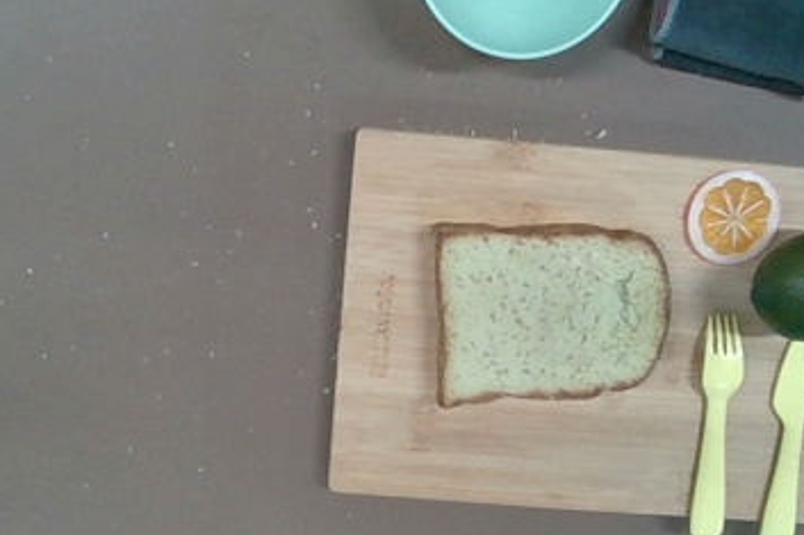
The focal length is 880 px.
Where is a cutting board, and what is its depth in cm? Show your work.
Pixel: (618, 451)
Edges: (595, 507), (623, 153)
Size in pixels = √((623 - 595)² + (507 - 153)²) = 355 px
Actual size ≈ 23.4 cm
Depth = focal length × actual size / size in pixels = 880 × 23.4 / 355 = 58.0 cm
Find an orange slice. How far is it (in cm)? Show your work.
Pixel: (734, 215)
Edges: (688, 216), (780, 216)
Size in pixels = 780 - 688 = 92 px
Actual size ≈ 5.6 cm
Depth = focal length × actual size / size in pixels = 880 × 5.6 / 92 = 53.6 cm
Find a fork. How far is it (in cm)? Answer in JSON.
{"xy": [723, 367], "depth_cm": 55.2}
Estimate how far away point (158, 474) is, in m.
0.597
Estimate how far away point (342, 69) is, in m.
0.528
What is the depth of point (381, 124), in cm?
53.7
